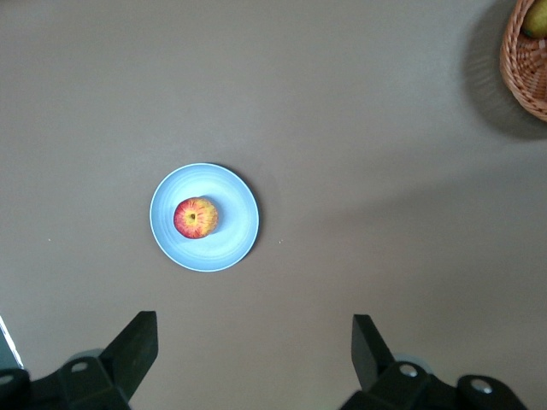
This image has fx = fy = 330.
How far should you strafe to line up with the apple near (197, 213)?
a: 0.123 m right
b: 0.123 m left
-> b: 0.123 m left
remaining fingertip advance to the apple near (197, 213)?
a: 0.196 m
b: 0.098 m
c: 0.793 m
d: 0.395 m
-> d: 0.395 m
